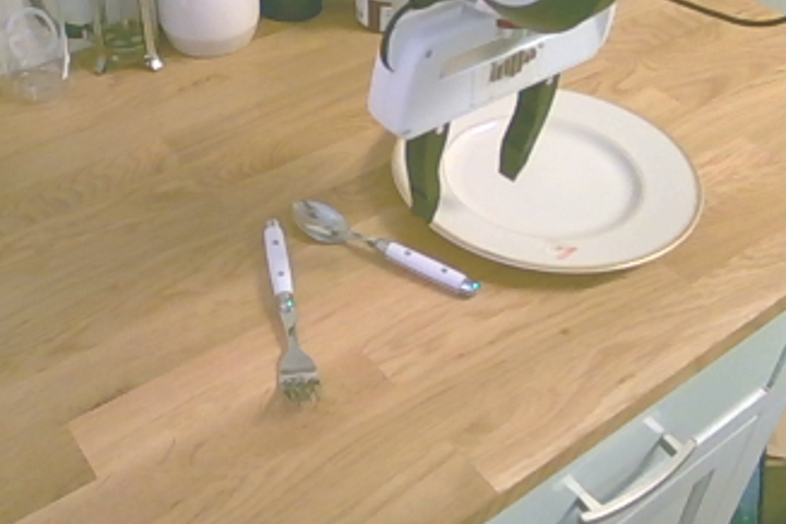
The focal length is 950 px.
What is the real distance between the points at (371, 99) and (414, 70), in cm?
4.3
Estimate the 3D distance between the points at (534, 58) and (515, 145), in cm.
9.4
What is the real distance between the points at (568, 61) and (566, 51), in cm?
1.1
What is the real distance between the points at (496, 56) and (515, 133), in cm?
11.3
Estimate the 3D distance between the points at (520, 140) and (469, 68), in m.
0.13
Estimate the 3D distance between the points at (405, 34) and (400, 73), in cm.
2.3
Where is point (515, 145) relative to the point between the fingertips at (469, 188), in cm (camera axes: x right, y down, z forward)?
3.5, -3.3, 0.0
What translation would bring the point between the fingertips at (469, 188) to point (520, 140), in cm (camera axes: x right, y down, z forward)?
3.7, -3.6, -0.6
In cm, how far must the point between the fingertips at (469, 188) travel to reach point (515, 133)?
5.4
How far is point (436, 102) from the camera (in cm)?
60.4
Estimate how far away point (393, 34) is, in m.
0.57
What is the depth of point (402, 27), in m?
0.57
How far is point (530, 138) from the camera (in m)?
0.71
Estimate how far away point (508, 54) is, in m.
0.62
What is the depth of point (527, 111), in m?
0.69
